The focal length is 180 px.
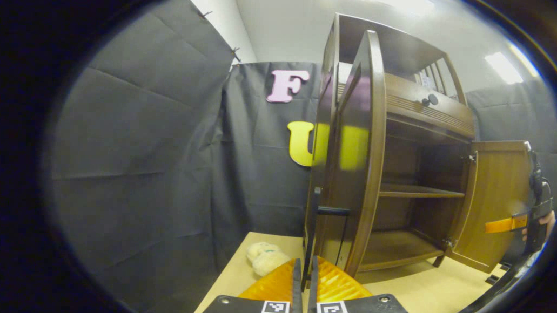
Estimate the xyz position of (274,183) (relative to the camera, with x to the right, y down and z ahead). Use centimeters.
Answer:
(-3.2, 23.8, 132.3)

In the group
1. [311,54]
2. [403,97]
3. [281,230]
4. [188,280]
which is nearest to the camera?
[403,97]

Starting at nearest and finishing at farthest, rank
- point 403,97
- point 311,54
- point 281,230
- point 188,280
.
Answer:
1. point 403,97
2. point 188,280
3. point 281,230
4. point 311,54

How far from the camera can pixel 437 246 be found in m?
0.442

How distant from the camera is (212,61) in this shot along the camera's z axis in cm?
122.5

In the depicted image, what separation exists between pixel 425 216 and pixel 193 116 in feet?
5.435

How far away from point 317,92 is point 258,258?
58.21 inches

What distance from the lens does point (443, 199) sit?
1.756ft

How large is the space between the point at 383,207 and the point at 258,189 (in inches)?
35.58

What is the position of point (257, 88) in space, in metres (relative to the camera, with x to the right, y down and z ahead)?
(-0.210, -0.729, 1.512)

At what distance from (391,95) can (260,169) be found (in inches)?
42.79

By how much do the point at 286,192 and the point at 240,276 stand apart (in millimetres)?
843

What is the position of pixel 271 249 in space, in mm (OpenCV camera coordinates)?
(-46, 471, 679)

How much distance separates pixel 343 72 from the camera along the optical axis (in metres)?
0.488

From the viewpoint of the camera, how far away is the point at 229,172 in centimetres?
133.6

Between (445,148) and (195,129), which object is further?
(195,129)

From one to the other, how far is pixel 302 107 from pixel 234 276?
1425mm

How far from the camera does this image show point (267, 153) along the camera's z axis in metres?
1.374

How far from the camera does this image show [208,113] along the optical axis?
1285mm

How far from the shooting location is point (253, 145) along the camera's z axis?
4.568 ft

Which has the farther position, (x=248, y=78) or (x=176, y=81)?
(x=248, y=78)

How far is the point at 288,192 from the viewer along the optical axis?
131.0cm
